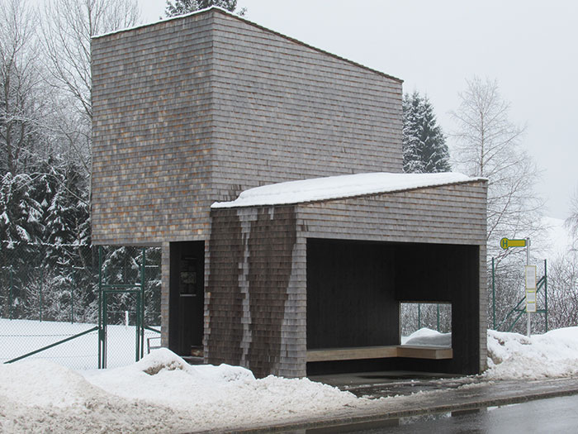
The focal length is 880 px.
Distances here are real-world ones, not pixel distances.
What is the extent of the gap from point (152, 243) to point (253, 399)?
642 centimetres

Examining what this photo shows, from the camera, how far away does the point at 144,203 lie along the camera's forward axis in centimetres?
1866

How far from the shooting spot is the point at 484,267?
1823cm

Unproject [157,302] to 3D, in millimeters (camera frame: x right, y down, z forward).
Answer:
(-5050, 3261, 33844)

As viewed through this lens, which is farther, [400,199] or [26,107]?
[26,107]

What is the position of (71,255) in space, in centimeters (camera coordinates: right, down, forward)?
(-945, 165, 3831)

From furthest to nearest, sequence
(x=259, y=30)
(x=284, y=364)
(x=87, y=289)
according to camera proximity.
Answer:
(x=87, y=289) → (x=259, y=30) → (x=284, y=364)

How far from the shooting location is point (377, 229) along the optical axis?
1648cm

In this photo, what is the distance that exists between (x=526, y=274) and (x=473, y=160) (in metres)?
16.6

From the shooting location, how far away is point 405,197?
16.9 metres

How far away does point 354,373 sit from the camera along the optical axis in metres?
19.1

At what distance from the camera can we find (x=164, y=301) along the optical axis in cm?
1836

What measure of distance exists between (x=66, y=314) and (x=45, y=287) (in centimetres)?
127

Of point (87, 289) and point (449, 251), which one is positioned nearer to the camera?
point (449, 251)

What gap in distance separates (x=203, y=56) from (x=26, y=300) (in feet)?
59.2

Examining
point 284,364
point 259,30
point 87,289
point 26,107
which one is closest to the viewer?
point 284,364

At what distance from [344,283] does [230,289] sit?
12.4ft

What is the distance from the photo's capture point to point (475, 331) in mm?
18031

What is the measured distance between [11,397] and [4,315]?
2283 cm

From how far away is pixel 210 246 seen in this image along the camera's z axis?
17.3m

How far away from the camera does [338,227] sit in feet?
52.1

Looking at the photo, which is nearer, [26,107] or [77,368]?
[77,368]

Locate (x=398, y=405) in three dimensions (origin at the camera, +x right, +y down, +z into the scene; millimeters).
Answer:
(1685, 2900, 13594)
